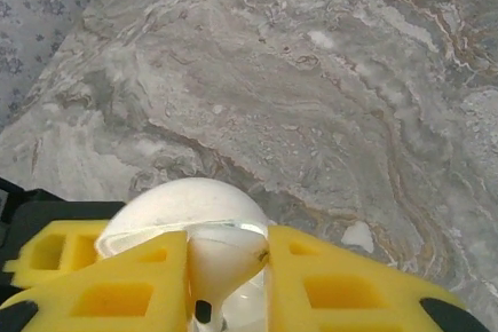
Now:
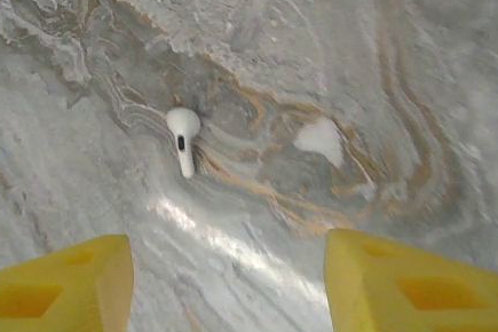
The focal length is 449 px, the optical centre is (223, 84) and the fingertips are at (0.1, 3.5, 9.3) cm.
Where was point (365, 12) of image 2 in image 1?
[380, 158]
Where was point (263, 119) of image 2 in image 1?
[321, 226]
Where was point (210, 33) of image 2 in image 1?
[289, 178]
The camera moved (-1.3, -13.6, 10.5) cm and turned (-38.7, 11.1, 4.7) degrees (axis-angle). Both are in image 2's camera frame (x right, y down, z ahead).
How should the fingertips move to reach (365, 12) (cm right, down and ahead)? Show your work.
Same point in image 1: (380, 158)
Lens distortion: small
With the camera's turn undone = (380, 158) rotated by (38.7, -11.1, -4.7) degrees = (291, -176)
Parallax in y = -176 - 12 = -188 px
Pixels from centre = -176 - 84 = -260 px
Depth = (focal length · move down - pixels from centre · move ahead) / parallax = (449 · (-13.6) - (-260) · 10.5) / (-188) = (-6106.4 - (-2730)) / (-188) = -3376.4 / (-188) = 18.0 cm
Right of the camera = (x - centre x) · depth / focal length = (365 - 223) · 18.0 / 449 = 5.7 cm
Down from the camera = (y - centre y) · depth / focal length = (12 - 84) · 18.0 / 449 = -2.9 cm
Offset = (right, down, depth) - fingertips = (5.7, -2.9, 18.0) - (0.1, 3.5, 9.3) = (5.6, -6.4, 8.7) cm
Would the fingertips close on that exact spot? no
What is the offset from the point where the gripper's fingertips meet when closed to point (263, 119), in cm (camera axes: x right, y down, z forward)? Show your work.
Same point in image 1: (321, 226)
Lens distortion: small
With the camera's turn undone = (321, 226) rotated by (38.7, -11.1, -4.7) degrees = (229, -95)
Parallax in y = -95 - 119 = -214 px
Pixels from centre = -95 - 84 = -179 px
Depth = (focal length · move down - pixels from centre · move ahead) / parallax = (449 · (-13.6) - (-179) · 10.5) / (-214) = (-6106.4 - (-1879.5)) / (-214) = -4226.9 / (-214) = 19.8 cm
Right of the camera = (x - centre x) · depth / focal length = (263 - 223) · 19.8 / 449 = 1.8 cm
Down from the camera = (y - centre y) · depth / focal length = (119 - 84) · 19.8 / 449 = 1.5 cm
Offset = (right, down, depth) - fingertips = (1.8, 1.5, 19.8) - (0.1, 3.5, 9.3) = (1.7, -2.0, 10.5) cm
Would the fingertips close on that exact spot? no
